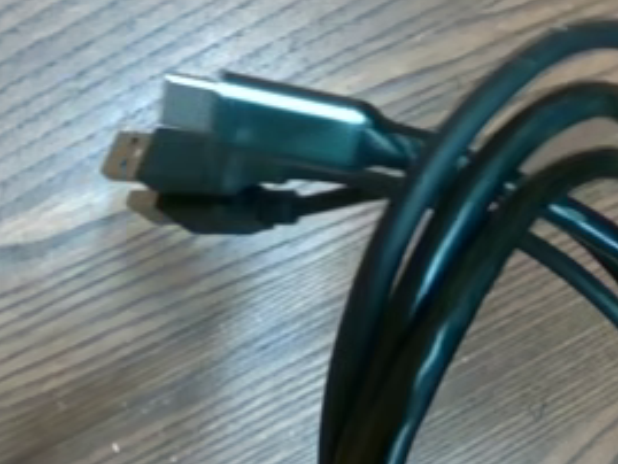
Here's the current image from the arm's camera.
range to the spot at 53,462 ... 24.7 cm.
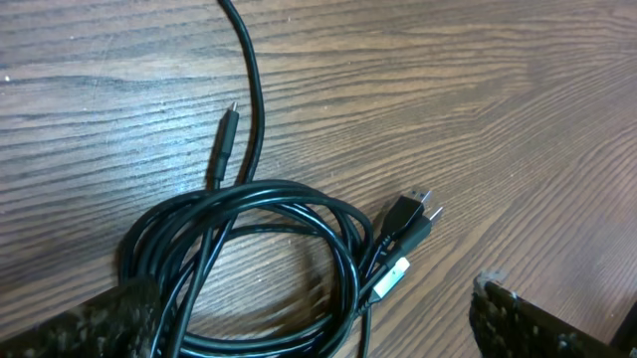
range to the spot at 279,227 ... 17.1 cm.
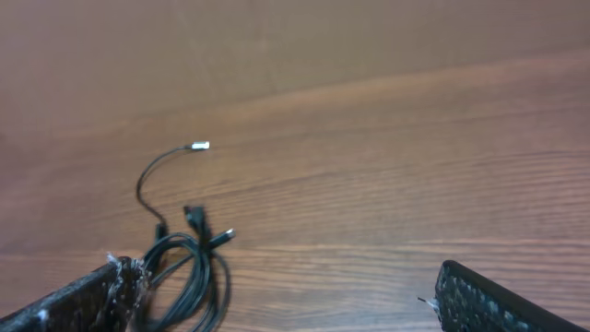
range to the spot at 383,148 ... 43.6 cm.
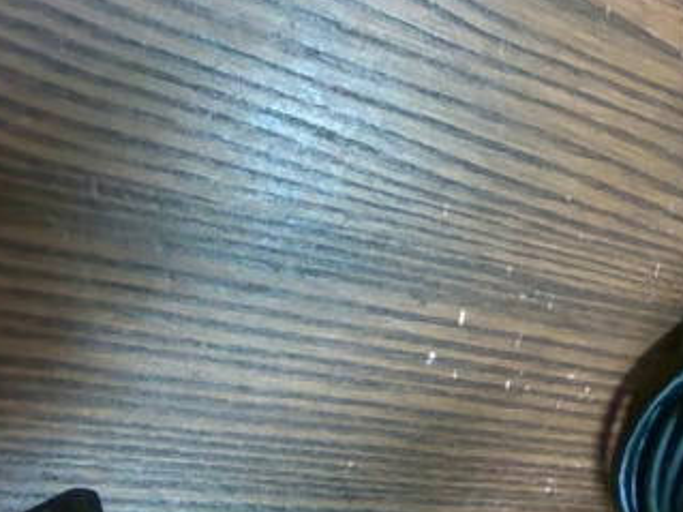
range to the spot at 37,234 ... 12.2 cm.
